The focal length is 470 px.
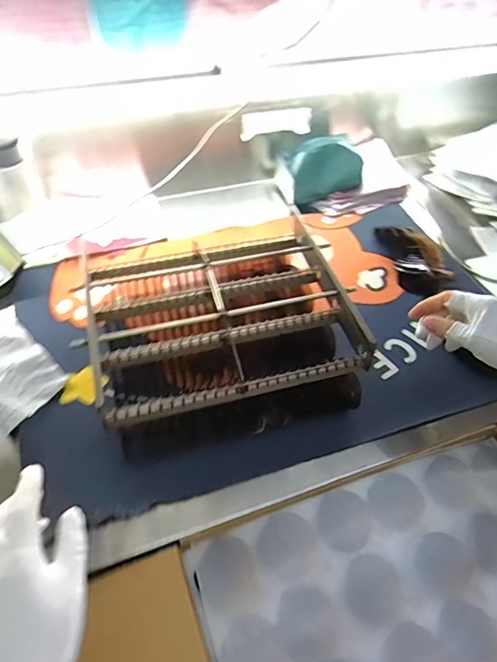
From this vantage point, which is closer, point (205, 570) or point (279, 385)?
point (205, 570)

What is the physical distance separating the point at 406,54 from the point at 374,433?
730 mm

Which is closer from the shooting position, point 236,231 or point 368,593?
point 368,593

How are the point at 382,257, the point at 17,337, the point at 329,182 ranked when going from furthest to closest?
the point at 329,182
the point at 382,257
the point at 17,337

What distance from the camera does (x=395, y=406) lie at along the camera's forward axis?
0.615 meters

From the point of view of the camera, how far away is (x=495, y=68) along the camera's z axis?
0.870 metres

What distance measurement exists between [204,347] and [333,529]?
0.247m

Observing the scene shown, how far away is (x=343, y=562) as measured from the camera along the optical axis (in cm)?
48.8

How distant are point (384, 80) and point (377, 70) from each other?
45 millimetres

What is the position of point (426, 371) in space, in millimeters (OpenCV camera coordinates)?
(242, 55, 643)

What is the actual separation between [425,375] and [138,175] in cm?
61.7

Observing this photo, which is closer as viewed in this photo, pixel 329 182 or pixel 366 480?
pixel 366 480

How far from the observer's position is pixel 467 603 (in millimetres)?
473

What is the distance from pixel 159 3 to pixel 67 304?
43.0 cm

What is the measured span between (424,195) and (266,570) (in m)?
0.792

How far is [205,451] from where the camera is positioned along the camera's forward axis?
21.20 inches

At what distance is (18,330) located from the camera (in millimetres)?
602

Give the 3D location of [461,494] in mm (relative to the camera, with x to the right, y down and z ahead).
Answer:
(243, 187, 539)

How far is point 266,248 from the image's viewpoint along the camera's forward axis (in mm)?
687

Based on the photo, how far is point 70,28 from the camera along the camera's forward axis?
0.630 meters

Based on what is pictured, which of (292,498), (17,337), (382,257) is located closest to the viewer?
(292,498)

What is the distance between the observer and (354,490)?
0.536 meters

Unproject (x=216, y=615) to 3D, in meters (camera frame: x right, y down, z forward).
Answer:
(-0.030, 0.273, 0.454)
